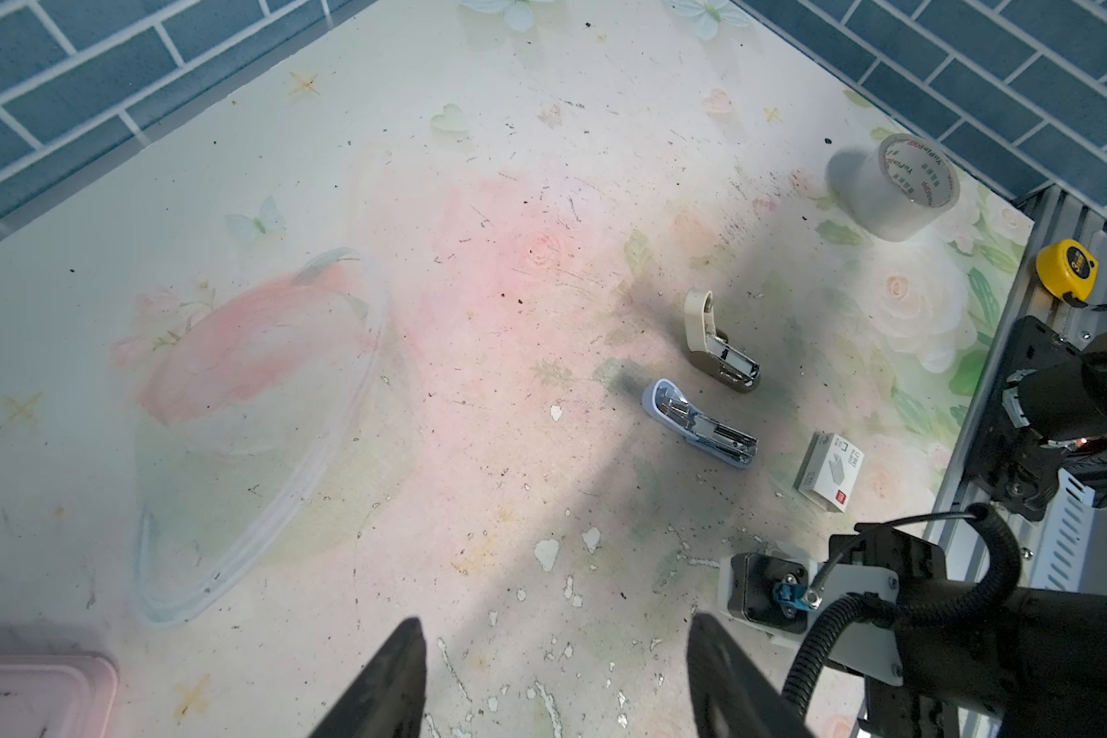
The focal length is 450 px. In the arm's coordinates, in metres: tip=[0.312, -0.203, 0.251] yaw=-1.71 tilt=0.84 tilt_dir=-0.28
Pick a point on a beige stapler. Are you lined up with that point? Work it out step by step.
Beige stapler: at (719, 349)
Where the gripper would land if lowered vertically: (498, 581)
Error right in the image ≈ 0.180 m
Error up in the image ≈ 0.167 m
Image right, in the arm's axes = (cos(yaw), sin(yaw)) = (cos(-1.71), sin(-1.71)) = (-0.139, -0.990)
Image up, in the arm's axes = (-sin(yaw), cos(yaw)) = (0.990, -0.139)
Move = error right × image right + error up × image up = 0.180 × (-0.139, -0.990) + 0.167 × (0.990, -0.139) = (0.140, -0.201) m
Goal = tip + move = (0.312, -0.203) + (0.140, -0.201) = (0.452, -0.404) m
Length of the move = √(0.140² + (-0.201)²) = 0.245 m
Lined up (within 0.02 m)? 0.245 ≥ 0.02, so no
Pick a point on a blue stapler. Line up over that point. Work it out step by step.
Blue stapler: at (700, 426)
Where the gripper would land if lowered vertically: (498, 581)
Error right in the image ≈ 0.160 m
Error up in the image ≈ 0.106 m
Image right, in the arm's axes = (cos(yaw), sin(yaw)) = (cos(-1.71), sin(-1.71)) = (-0.139, -0.990)
Image up, in the arm's axes = (-sin(yaw), cos(yaw)) = (0.990, -0.139)
Move = error right × image right + error up × image up = 0.160 × (-0.139, -0.990) + 0.106 × (0.990, -0.139) = (0.083, -0.173) m
Goal = tip + move = (0.312, -0.203) + (0.083, -0.173) = (0.395, -0.376) m
Length of the move = √(0.083² + (-0.173)²) = 0.192 m
Lined up already (within 0.02 m)? 0.192 ≥ 0.02, so no
